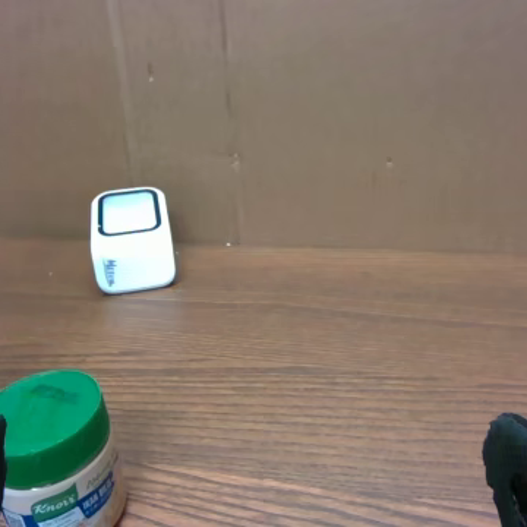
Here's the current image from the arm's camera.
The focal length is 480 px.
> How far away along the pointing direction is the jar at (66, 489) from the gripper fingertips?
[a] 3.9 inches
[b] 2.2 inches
[a]
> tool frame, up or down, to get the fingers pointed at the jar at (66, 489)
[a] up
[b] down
[b]
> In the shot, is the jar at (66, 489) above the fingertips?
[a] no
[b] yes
[a]
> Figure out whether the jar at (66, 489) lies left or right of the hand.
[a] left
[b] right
[a]
